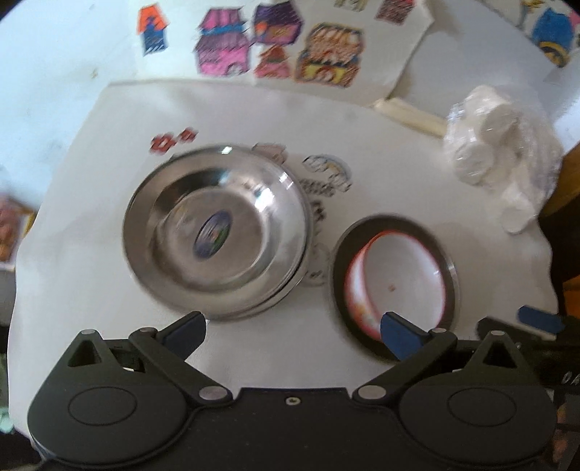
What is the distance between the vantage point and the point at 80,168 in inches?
9.63

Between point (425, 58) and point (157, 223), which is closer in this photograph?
point (157, 223)

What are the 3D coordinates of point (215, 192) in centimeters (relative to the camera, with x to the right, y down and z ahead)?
(-7.5, -5.5, 25.2)

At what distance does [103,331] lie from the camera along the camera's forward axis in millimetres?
195

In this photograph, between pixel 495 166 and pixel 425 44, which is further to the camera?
pixel 495 166

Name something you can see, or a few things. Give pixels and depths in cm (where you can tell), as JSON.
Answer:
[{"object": "white bowl", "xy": [399, 279]}, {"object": "dark steel bowl", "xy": [450, 268], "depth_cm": 21.9}, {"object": "steel plates", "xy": [218, 232], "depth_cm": 24.0}]

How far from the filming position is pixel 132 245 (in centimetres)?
19.9

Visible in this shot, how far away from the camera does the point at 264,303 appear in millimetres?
203

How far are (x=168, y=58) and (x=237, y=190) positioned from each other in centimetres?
24.4

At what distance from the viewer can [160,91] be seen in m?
0.30

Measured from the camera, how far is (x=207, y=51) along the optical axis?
0.918 ft

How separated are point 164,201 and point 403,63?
13.69 inches

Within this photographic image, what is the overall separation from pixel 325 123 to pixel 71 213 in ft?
1.09

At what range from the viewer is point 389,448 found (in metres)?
0.04

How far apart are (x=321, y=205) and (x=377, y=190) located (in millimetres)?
76

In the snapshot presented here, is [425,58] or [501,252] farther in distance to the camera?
[501,252]

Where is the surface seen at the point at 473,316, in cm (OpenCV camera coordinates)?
(21.7, 8.1, 26.4)

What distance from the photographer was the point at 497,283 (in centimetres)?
28.7
